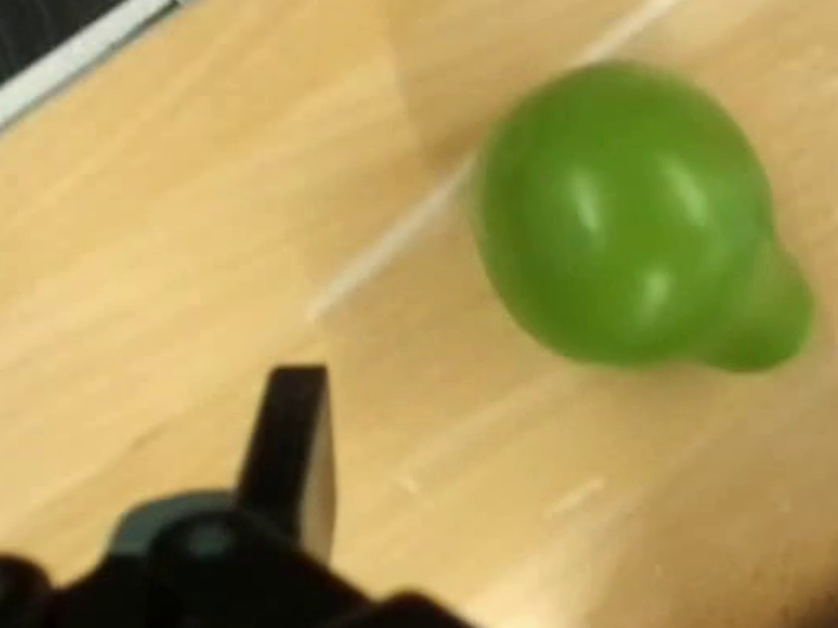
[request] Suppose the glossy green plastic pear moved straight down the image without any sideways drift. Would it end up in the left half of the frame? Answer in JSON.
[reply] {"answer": "no"}
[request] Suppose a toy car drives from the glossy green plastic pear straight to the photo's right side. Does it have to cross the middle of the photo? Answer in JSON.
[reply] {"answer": "no"}
